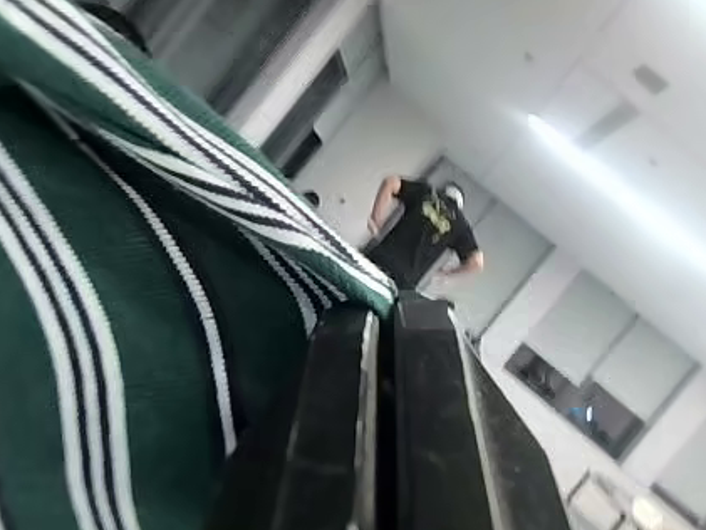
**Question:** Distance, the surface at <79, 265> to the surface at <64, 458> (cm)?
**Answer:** 3.7 cm or so.

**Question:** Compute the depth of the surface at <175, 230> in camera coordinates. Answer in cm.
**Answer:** Its depth is about 9.3 cm.

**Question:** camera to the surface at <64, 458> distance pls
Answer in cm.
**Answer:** It's about 9.6 cm away.

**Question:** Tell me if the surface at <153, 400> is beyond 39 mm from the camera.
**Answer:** yes

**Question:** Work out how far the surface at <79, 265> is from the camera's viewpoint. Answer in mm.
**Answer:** It's roughly 92 mm from the lens.

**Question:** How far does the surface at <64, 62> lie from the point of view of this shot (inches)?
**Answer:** Approximately 3.3 in.

